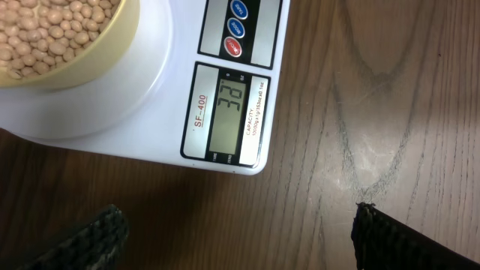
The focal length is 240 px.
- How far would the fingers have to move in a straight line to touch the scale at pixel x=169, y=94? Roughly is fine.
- around 11 cm
